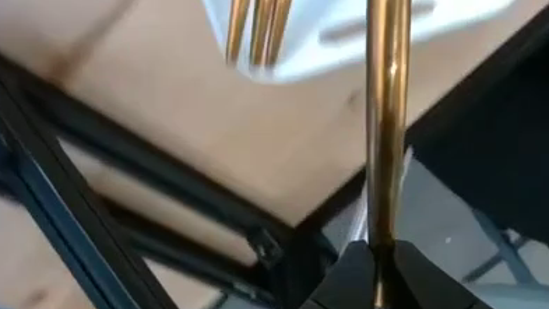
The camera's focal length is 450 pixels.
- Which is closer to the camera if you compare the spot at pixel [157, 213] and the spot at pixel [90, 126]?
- The spot at pixel [90, 126]
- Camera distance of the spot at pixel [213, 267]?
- 13.9 in
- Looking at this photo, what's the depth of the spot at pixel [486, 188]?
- 22.1 in
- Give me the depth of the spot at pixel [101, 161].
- 11.3 in
